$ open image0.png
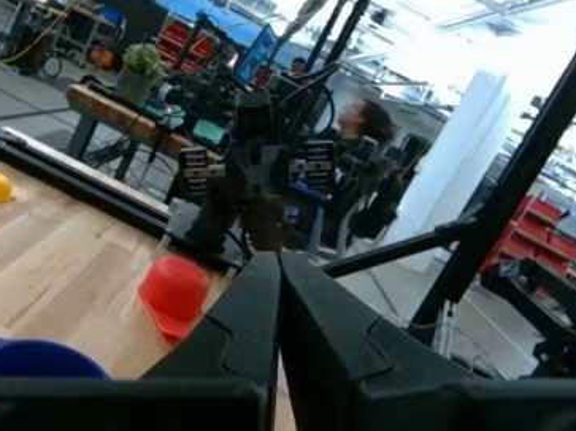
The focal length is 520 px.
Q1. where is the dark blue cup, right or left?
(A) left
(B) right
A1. (A)

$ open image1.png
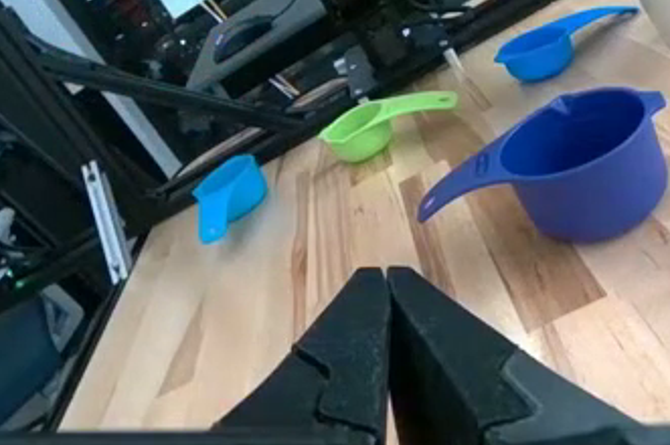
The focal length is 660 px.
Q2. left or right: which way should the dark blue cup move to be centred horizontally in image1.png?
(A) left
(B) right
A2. (A)

